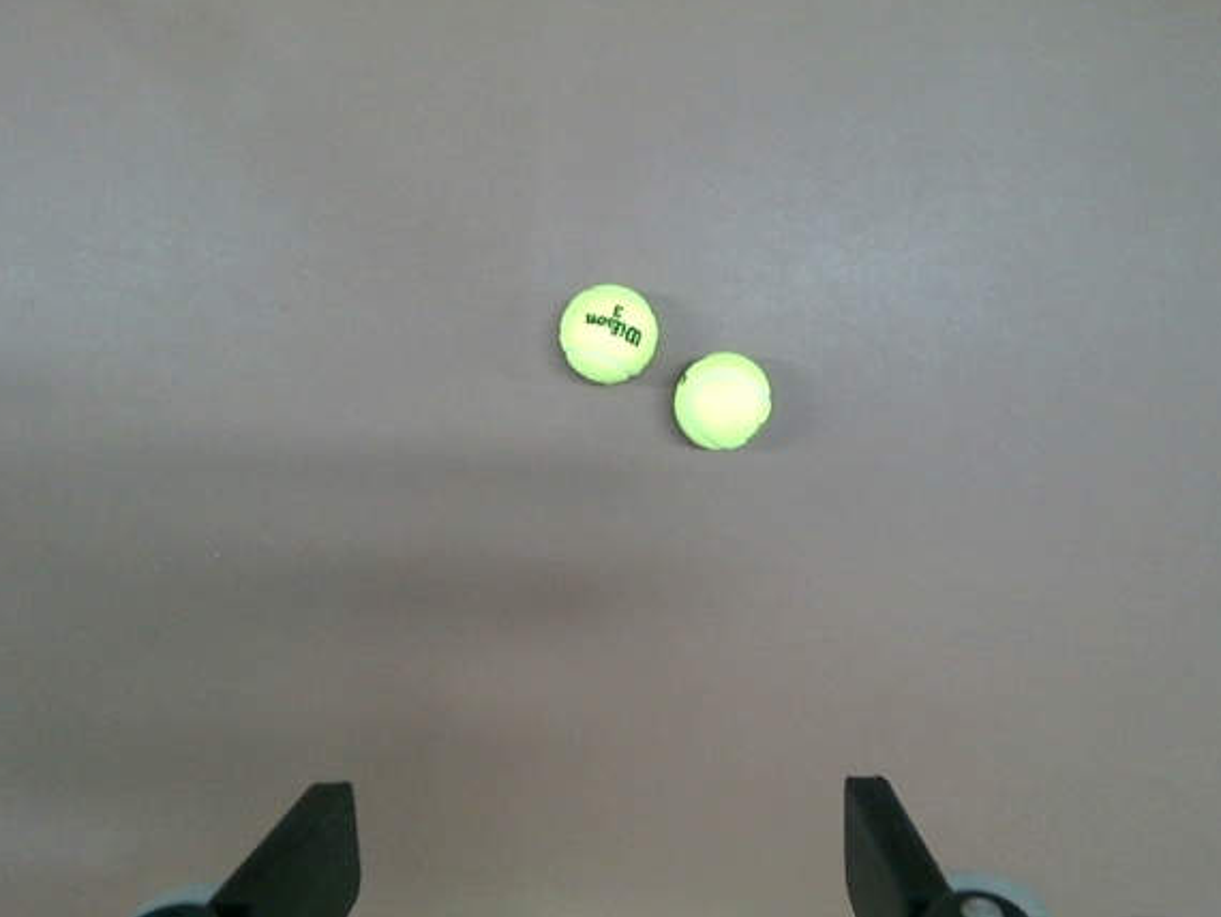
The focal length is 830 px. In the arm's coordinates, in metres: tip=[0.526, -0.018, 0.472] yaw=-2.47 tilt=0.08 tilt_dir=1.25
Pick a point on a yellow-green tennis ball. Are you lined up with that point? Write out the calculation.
Yellow-green tennis ball: at (611, 333)
Going straight down, the gripper lands at: (676, 471)
Error right in the picture ≈ -0.041 m
Error up in the picture ≈ 0.103 m
Picture right, in the arm's axes = (cos(yaw), sin(yaw)) = (cos(-2.47), sin(-2.47)) = (-0.783, -0.622)
Picture up, in the arm's axes = (-sin(yaw), cos(yaw)) = (0.622, -0.783)
Move = error right × picture right + error up × picture up = -0.041 × (-0.783, -0.622) + 0.103 × (0.622, -0.783) = (0.096, -0.055) m
Goal = tip + move = (0.526, -0.018) + (0.096, -0.055) = (0.622, -0.073) m
Distance to move = √(0.096² + (-0.055)²) = 0.111 m
Lined up (within 0.02 m)? 0.111 ≥ 0.02, so no
